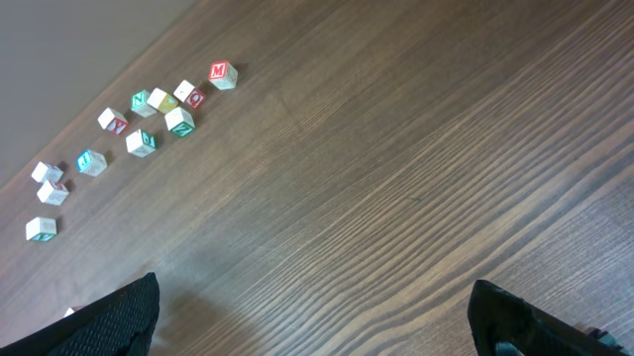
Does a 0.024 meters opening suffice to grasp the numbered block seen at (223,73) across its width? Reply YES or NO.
NO
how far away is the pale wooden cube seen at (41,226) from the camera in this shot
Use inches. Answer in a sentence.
The depth of the pale wooden cube seen at (41,226) is 20.8 inches.
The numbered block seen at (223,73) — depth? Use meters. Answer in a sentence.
From the lens, the numbered block seen at (223,73) is about 0.484 meters away.
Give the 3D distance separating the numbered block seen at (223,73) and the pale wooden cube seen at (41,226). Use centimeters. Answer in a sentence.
Measured in 3D, the distance from the numbered block seen at (223,73) to the pale wooden cube seen at (41,226) is 39.9 centimeters.
